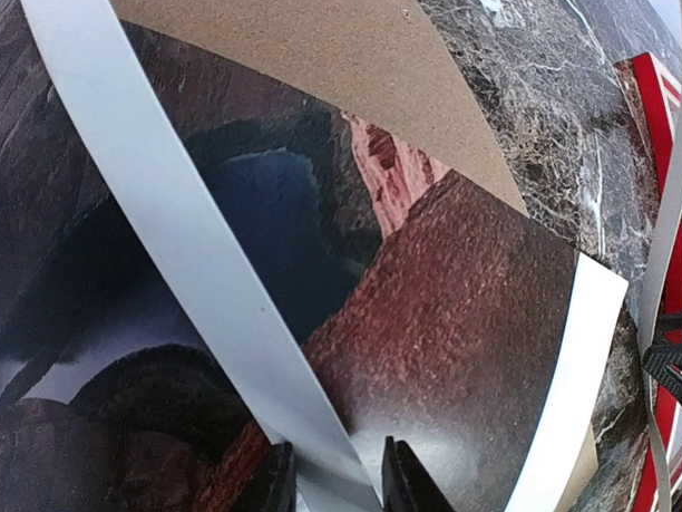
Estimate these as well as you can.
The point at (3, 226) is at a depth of 2.6 inches.
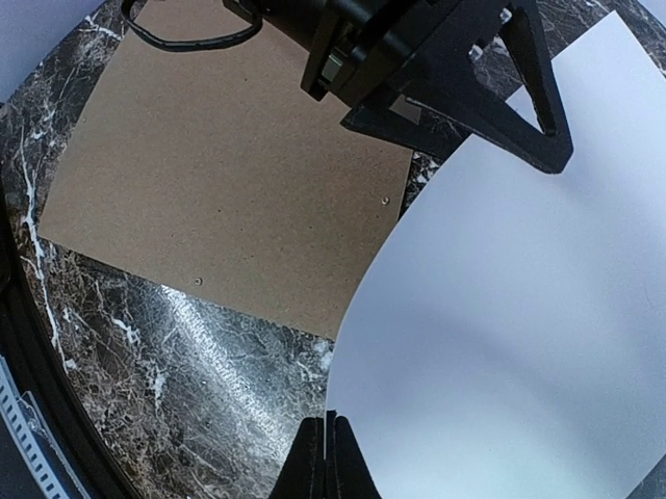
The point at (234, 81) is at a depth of 10.0 inches.
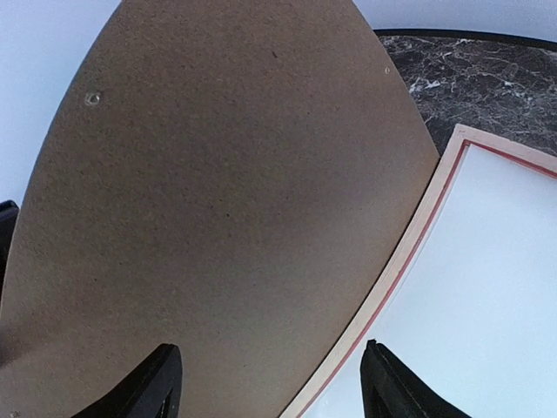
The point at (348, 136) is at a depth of 7.5 inches.
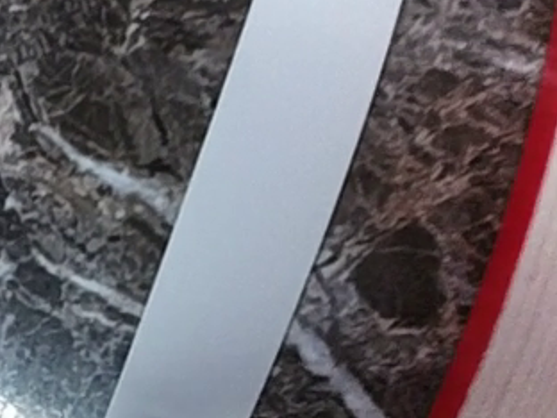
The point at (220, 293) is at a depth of 4.3 inches.
